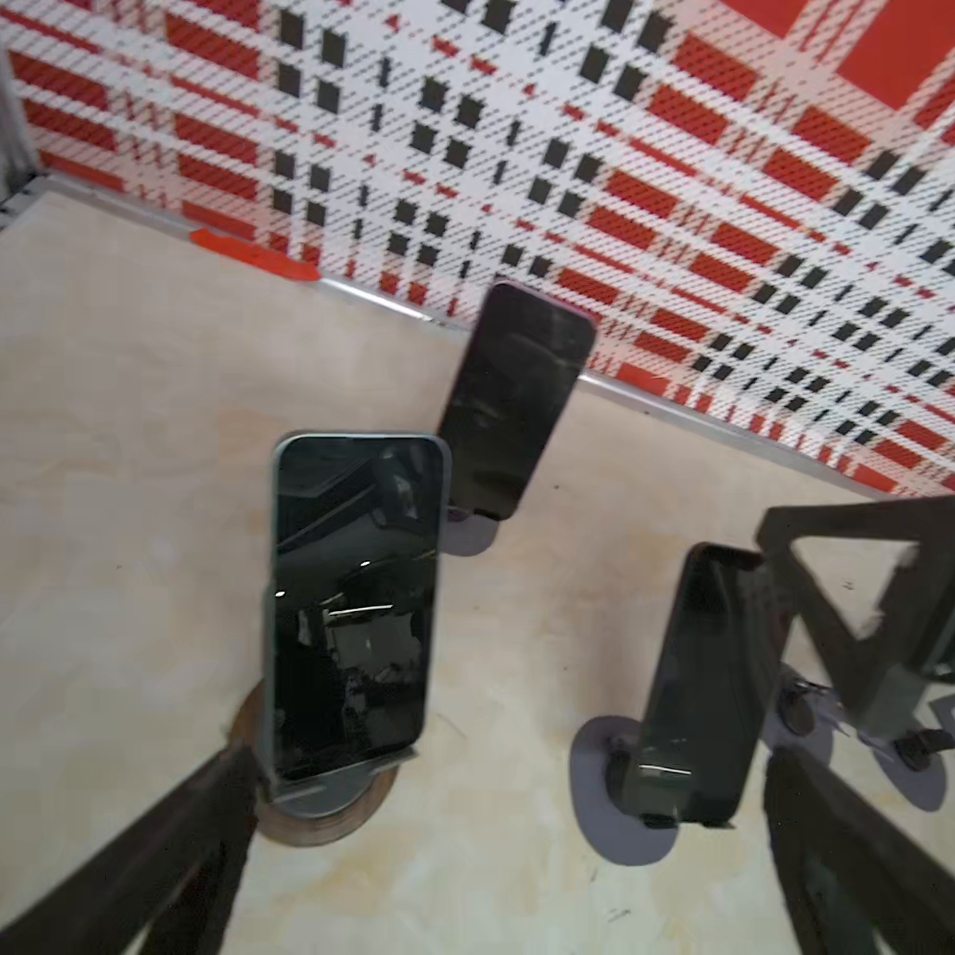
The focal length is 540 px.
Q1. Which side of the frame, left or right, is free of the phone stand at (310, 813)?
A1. right

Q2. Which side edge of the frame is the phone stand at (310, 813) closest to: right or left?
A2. left

